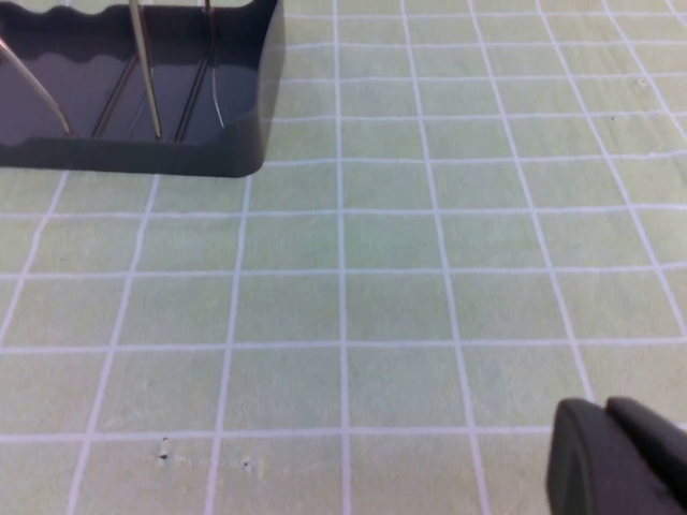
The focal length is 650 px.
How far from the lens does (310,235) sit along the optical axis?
1.024 ft

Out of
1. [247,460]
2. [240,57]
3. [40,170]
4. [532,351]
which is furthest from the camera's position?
[240,57]

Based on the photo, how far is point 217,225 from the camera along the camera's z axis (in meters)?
0.32

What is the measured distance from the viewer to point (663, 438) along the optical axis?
0.10 meters

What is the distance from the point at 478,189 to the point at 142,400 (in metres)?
0.19

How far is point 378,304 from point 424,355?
0.03 metres

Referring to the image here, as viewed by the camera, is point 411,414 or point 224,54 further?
point 224,54

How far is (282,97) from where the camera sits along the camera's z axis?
15.20 inches

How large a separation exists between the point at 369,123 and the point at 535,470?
21.2cm

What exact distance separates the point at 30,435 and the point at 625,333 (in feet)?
0.79

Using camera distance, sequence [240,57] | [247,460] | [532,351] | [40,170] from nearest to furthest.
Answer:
1. [247,460]
2. [532,351]
3. [40,170]
4. [240,57]

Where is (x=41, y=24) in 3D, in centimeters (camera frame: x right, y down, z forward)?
(-19.5, -16.1, 42.8)

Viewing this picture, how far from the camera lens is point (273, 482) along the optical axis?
0.764ft

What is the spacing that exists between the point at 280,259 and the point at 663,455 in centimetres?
22.3

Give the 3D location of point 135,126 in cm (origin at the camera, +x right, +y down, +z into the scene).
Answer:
(-11.6, -8.2, 37.0)

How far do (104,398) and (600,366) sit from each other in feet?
0.65

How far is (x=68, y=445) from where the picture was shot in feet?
0.79

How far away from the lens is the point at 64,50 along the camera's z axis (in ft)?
1.37

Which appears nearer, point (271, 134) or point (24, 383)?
point (24, 383)

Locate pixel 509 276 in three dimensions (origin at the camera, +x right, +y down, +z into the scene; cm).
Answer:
(7.7, 0.2, 29.9)

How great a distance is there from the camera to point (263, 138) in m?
0.35

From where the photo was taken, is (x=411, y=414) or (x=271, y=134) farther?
(x=271, y=134)

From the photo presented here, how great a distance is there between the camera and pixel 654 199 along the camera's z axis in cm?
33.5
